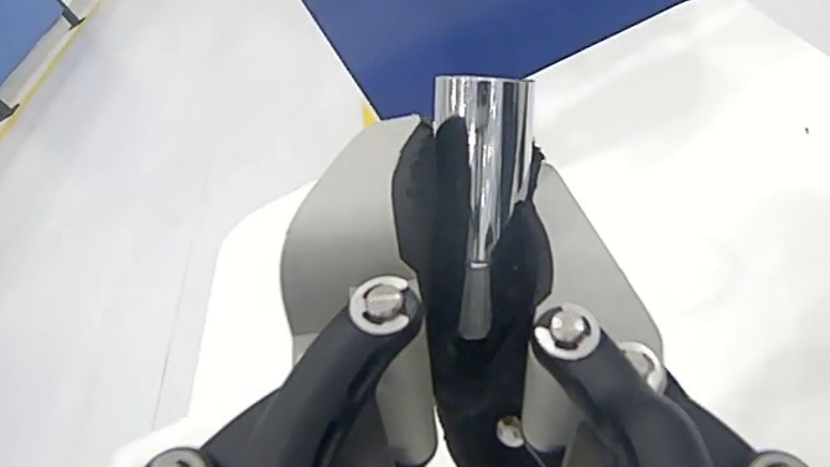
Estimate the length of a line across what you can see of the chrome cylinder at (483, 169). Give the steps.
Real size ≈ 4.8 cm
Endpoints: (483, 76), (483, 336)
Size in pixels = 336 − 76 = 260 px
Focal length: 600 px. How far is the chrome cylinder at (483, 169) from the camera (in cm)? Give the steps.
Distance from the camera = focal length × real size ÷ size in pixels = 600 × 4.8 ÷ 260 = 11.1 cm
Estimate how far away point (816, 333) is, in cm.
32.9
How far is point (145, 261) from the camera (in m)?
1.84
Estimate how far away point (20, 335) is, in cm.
183.4
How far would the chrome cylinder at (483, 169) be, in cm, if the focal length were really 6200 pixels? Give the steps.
Distance from the camera = focal length × real size ÷ size in pixels = 6200 × 4.8 ÷ 260 = 114.5 cm
